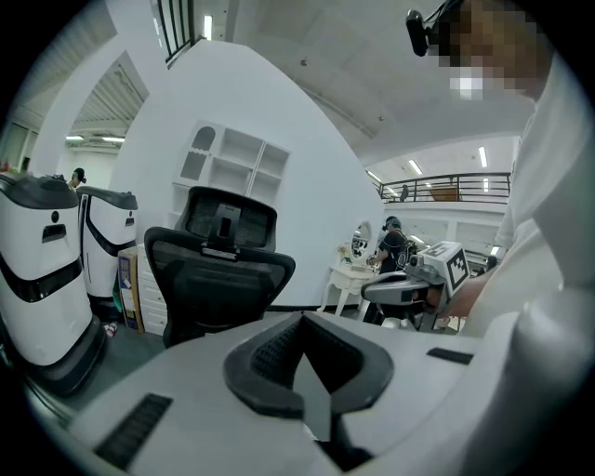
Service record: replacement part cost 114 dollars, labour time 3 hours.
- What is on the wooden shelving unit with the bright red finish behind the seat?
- The shelving unit is white, not red.
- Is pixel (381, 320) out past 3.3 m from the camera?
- no
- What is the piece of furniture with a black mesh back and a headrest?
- An office chair.
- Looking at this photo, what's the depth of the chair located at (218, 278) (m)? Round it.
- 0.4 m
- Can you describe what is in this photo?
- A fisheye view of a bright indoor space shows dark gripper jaws in the foreground, a mesh office chair, tall white machines on the left, white shelving, and people on the right, one of them holding a gripper device.
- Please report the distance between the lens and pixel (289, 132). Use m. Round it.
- 1.4 m
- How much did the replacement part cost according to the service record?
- The replacement part cost 114 dollars.
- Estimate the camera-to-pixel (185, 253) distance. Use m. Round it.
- 0.3 m
